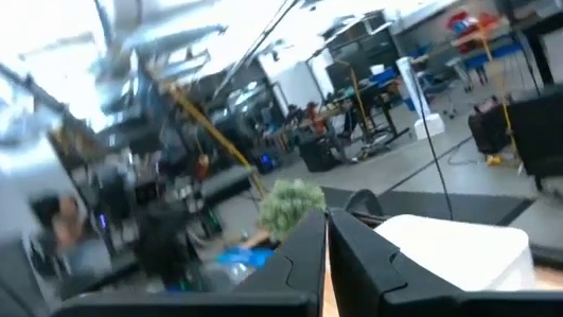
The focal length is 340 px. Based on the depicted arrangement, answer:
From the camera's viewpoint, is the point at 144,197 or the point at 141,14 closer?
the point at 144,197

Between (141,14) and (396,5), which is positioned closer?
(141,14)

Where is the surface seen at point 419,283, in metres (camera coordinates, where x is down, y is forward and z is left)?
(0.022, 0.059, -0.025)

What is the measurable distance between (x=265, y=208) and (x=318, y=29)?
17.575 ft

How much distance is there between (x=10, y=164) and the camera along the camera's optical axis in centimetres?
434.7

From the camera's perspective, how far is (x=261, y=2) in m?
4.947

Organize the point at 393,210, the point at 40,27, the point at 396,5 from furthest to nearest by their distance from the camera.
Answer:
1. the point at 396,5
2. the point at 40,27
3. the point at 393,210

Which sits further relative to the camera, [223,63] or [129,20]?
[223,63]

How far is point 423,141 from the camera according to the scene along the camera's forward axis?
4.587m

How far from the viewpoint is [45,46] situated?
4.018 m

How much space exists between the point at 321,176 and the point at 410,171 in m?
1.656

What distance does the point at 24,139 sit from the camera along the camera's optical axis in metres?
4.393

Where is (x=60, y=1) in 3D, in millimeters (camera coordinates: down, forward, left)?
(-1660, 3719, 2325)

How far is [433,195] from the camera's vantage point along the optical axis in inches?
115.08

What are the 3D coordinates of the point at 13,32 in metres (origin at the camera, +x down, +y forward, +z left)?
(-1.335, 3.742, 2.830)

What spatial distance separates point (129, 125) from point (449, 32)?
4.740m

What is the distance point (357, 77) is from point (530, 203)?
11.969 ft

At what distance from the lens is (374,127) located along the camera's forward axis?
5257 mm

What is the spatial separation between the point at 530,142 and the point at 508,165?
0.637 m

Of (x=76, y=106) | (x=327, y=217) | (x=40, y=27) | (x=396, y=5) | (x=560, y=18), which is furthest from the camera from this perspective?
(x=396, y=5)

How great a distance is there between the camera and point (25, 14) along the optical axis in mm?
3661

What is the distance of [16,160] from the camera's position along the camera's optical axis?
437.7cm

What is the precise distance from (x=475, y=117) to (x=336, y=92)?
2524 mm
